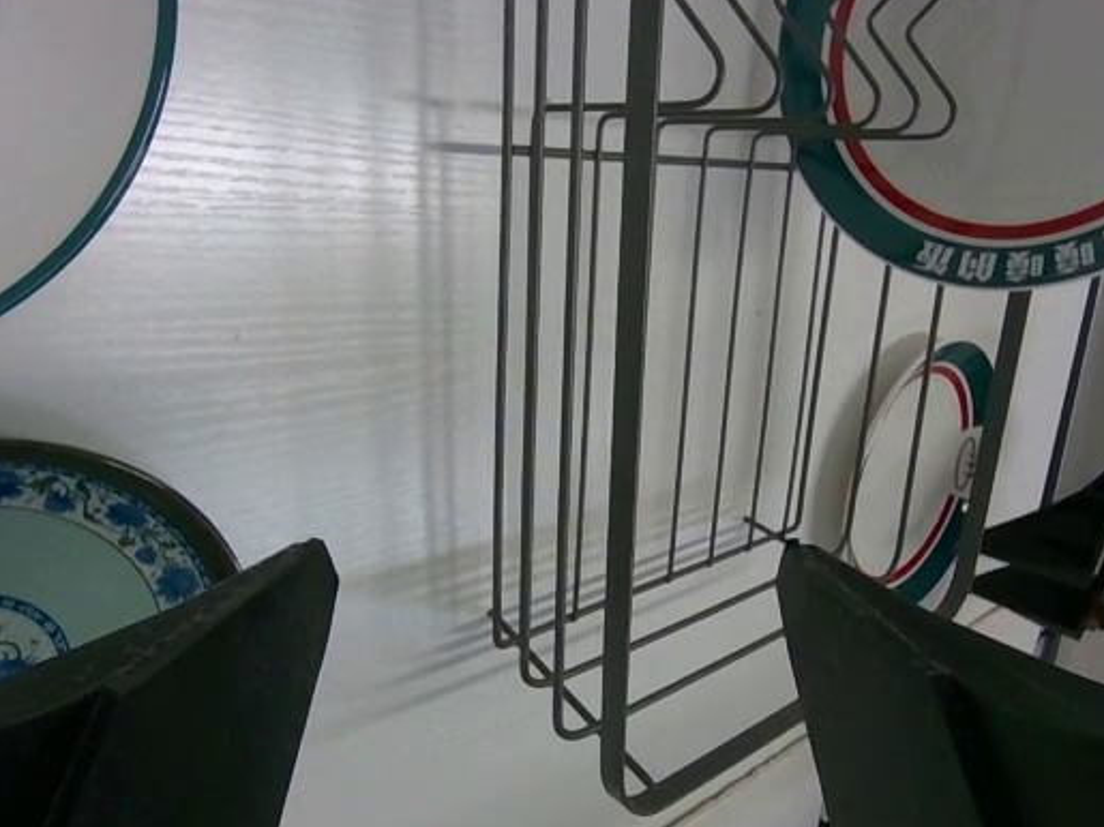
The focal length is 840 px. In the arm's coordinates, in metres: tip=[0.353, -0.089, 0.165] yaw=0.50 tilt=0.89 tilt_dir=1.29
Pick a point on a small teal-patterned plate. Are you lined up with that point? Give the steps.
Small teal-patterned plate: pixel (35, 549)
Spot straight below the gripper: (235, 410)
Error right in the picture ≈ -0.059 m
Error up in the picture ≈ -0.031 m
Picture right, in the arm's axes = (cos(yaw), sin(yaw)) = (cos(0.50), sin(0.50)) = (0.878, 0.479)
Picture up, in the arm's axes = (-sin(yaw), cos(yaw)) = (-0.479, 0.878)
Move = error right × picture right + error up × picture up = -0.059 × (0.878, 0.479) + (-0.031) × (-0.479, 0.878) = (-0.037, -0.055) m
Goal = tip + move = (0.353, -0.089) + (-0.037, -0.055) = (0.316, -0.144) m
Distance to move = √((-0.037)² + (-0.055)²) = 0.066 m
Lined up (within 0.02 m)? 0.066 ≥ 0.02, so no
